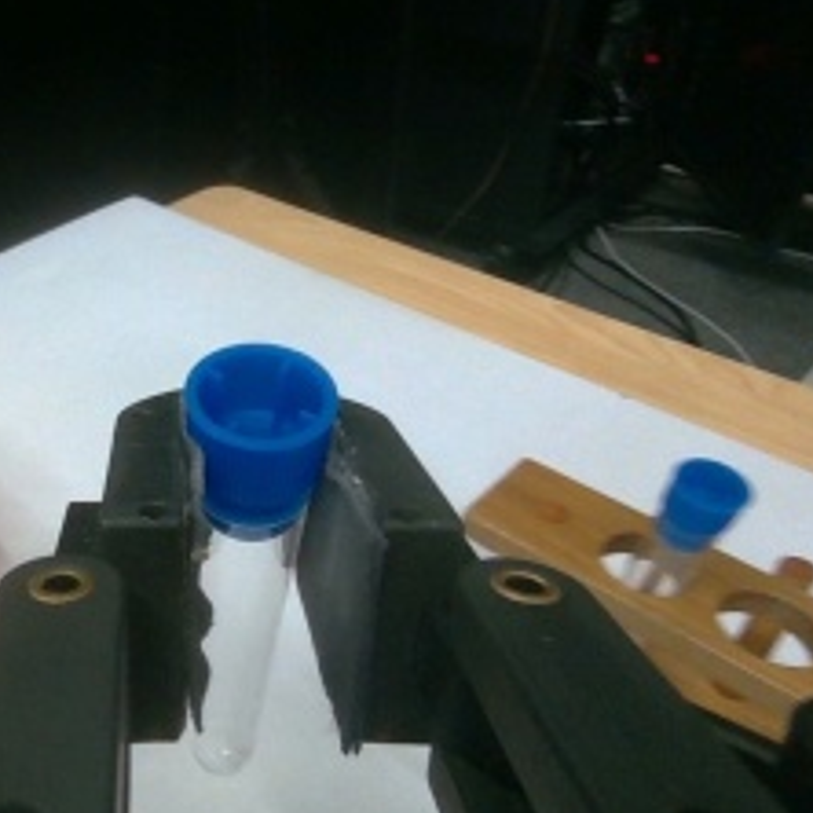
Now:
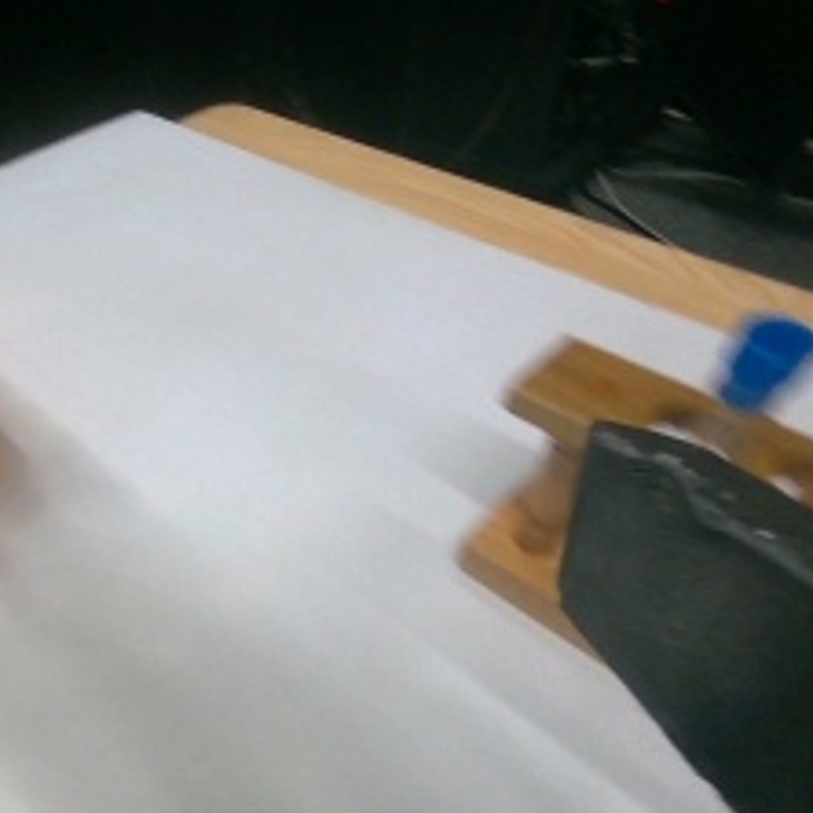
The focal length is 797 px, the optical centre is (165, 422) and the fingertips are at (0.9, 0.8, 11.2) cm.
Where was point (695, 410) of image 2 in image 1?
[648, 539]
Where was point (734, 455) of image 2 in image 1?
[682, 590]
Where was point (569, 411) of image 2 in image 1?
[520, 539]
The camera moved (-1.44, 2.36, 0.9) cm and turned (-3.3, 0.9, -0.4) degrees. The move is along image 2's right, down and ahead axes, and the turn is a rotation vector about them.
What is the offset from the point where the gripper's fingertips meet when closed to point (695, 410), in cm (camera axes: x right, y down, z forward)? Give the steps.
Same point in image 1: (648, 539)
Lens distortion: small
Without the rotation = (648, 539) rotated by (3.3, -0.9, 0.4) degrees = (627, 495)
Parallax in y = 495 - 410 = 85 px
Pixels from centre = 495 - 422 = 73 px
Depth = (focal length * move down - pixels from centre * move ahead) / parallax = (797 * 2.36 - 73 * 0.9) / 85 = (1880.92 - 65.7) / 85 = 1815.22 / 85 = 21.4 cm
Right of the camera = (x - centre x) * depth / focal length = (695 - 165) * 21.4 / 797 = 14.2 cm
Down from the camera = (y - centre y) * depth / focal length = (410 - 422) * 21.4 / 797 = -0.3 cm
From the fingertips = (right, down, depth) - fingertips = (14.2, -0.3, 21.4) - (0.9, 0.8, 11.2) = (13.3, -1.1, 10.2) cm
Between the fingers? no
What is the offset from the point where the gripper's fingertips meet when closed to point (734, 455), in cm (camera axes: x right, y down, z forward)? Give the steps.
Same point in image 1: (682, 590)
Lens distortion: small
Without the rotation = (682, 590) rotated by (3.3, -0.9, 0.4) degrees = (658, 545)
Parallax in y = 545 - 455 = 90 px
Pixels from centre = 545 - 422 = 123 px
Depth = (focal length * move down - pixels from centre * move ahead) / parallax = (797 * 2.36 - 123 * 0.9) / 90 = (1880.92 - 110.7) / 90 = 1770.22 / 90 = 19.7 cm
Right of the camera = (x - centre x) * depth / focal length = (734 - 165) * 19.7 / 797 = 14.1 cm
Down from the camera = (y - centre y) * depth / focal length = (455 - 422) * 19.7 / 797 = 0.8 cm
From the fingertips = (right, down, depth) - fingertips = (14.1, 0.8, 19.7) - (0.9, 0.8, 11.2) = (13.2, 0.0, 8.5) cm
Between the fingers? no
